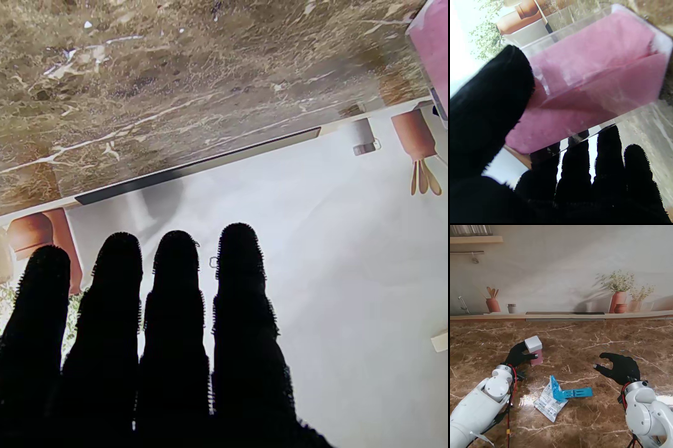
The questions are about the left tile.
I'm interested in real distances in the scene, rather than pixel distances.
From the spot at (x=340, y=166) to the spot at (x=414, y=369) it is 0.39 m.
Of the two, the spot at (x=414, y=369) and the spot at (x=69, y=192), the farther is the spot at (x=414, y=369).
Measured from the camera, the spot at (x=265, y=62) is 0.31 m away.
